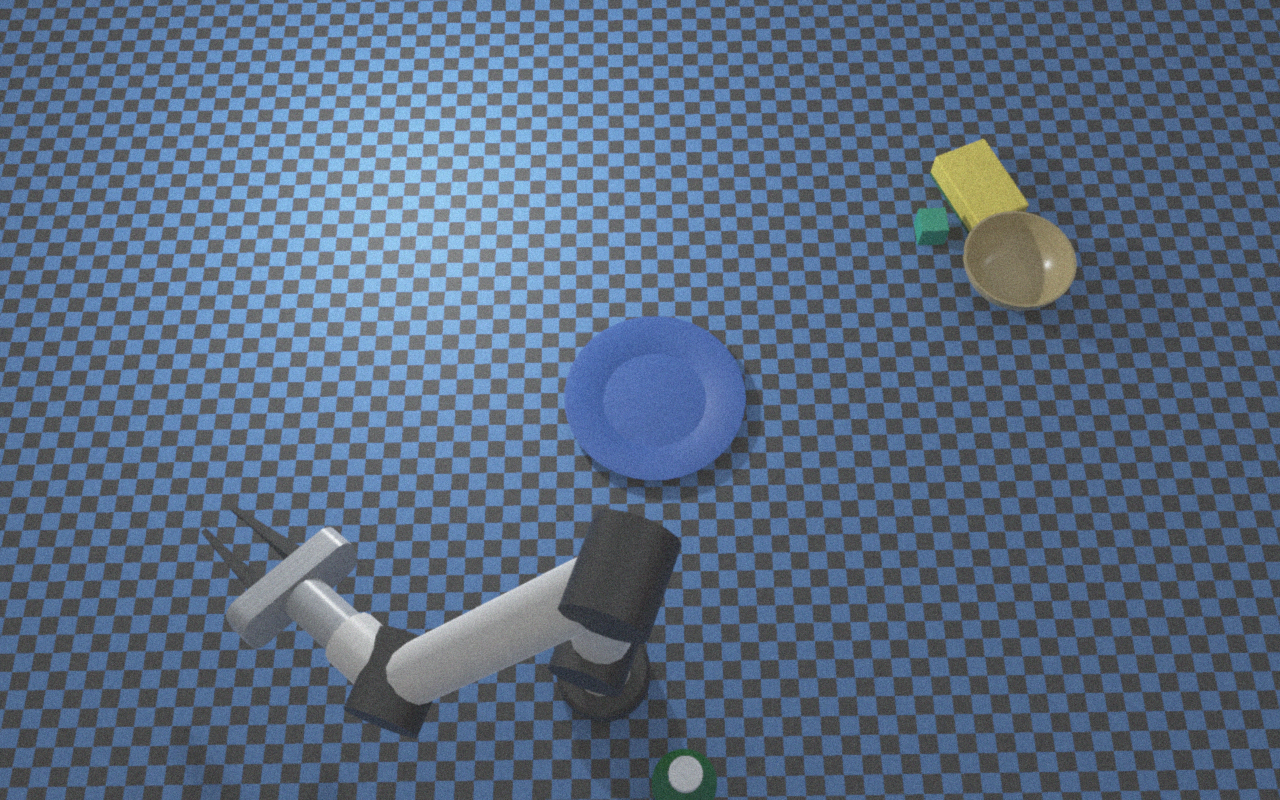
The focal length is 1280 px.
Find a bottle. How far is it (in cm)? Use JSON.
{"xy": [684, 777], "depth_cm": 112.2}
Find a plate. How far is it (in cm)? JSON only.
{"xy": [654, 398], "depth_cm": 146.1}
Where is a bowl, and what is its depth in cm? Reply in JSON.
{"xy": [1019, 260], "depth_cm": 153.3}
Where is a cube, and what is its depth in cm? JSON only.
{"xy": [931, 226], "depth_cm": 152.2}
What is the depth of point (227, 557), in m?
1.262
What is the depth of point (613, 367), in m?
1.477
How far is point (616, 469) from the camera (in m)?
1.414
